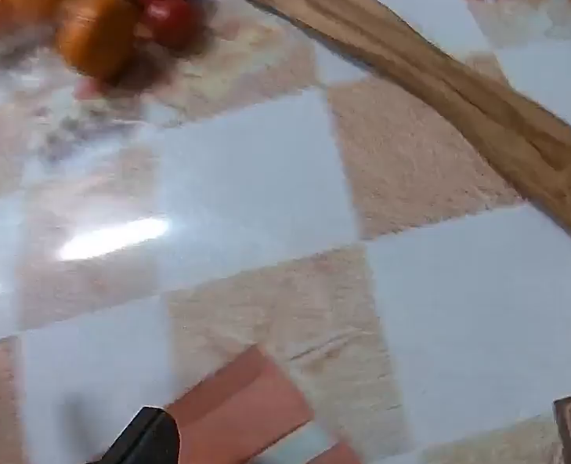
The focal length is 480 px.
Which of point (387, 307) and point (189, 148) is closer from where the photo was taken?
point (387, 307)

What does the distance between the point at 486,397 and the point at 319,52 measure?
13.9cm

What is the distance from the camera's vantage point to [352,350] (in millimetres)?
130

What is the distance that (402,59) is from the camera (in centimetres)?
15.6

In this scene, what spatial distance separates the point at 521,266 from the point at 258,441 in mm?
92

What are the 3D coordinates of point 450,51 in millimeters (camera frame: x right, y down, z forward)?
(60, -70, 167)

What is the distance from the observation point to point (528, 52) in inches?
6.24

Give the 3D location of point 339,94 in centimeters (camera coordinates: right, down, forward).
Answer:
(1.8, -5.0, 17.0)

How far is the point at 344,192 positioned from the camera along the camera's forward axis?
0.152m

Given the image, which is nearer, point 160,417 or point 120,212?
point 160,417

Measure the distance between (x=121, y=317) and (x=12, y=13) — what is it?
0.609 ft

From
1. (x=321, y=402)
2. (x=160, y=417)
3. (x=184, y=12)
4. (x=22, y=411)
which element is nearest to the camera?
(x=160, y=417)

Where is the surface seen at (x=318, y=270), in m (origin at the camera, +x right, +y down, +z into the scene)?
(0.010, 0.011, 0.143)

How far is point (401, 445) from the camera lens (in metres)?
0.116

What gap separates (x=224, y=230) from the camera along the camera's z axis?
6.16 inches

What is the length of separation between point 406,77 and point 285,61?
0.052 m

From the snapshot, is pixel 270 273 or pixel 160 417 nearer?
pixel 160 417

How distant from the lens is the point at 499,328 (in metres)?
0.123

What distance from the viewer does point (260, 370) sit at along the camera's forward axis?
0.134 metres

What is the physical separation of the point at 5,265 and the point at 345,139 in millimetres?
145

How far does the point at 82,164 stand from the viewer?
18.6 centimetres

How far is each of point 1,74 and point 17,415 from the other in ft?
0.637

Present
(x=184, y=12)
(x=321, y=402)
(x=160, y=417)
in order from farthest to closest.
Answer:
(x=184, y=12)
(x=321, y=402)
(x=160, y=417)
